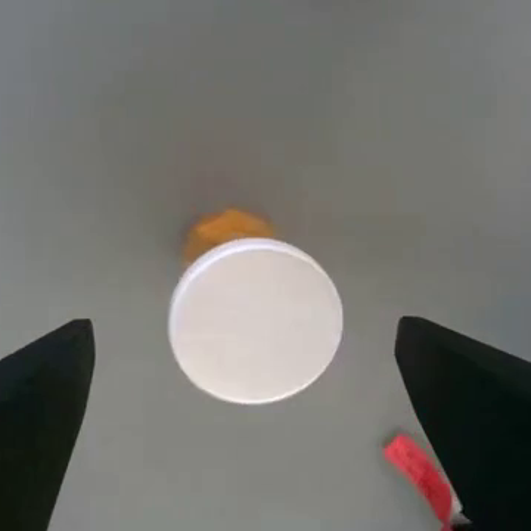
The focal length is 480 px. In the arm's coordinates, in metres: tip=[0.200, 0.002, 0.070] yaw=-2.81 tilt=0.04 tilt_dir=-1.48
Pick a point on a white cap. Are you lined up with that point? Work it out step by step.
White cap: pixel (254, 311)
Where the gripper would land: (251, 311)
Offset right in the image ≈ 0.001 m
Offset up in the image ≈ 0.000 m
Image right, in the arm's axes = (cos(yaw), sin(yaw)) = (cos(-2.81), sin(-2.81)) = (-0.946, -0.326)
Image up, in the arm's axes = (-sin(yaw), cos(yaw)) = (0.326, -0.946)
Move = offset right × image right + offset up × image up = 0.001 × (-0.946, -0.326) + 0.000 × (0.326, -0.946) = (-0.001, 0.000) m
Goal = tip + move = (0.200, 0.002) + (-0.001, 0.000) = (0.199, 0.002) m
Length of the move = √((-0.001)² + 0.000²) = 0.001 m
Lined up (within 0.02 m)? 0.001 < 0.02, so yes
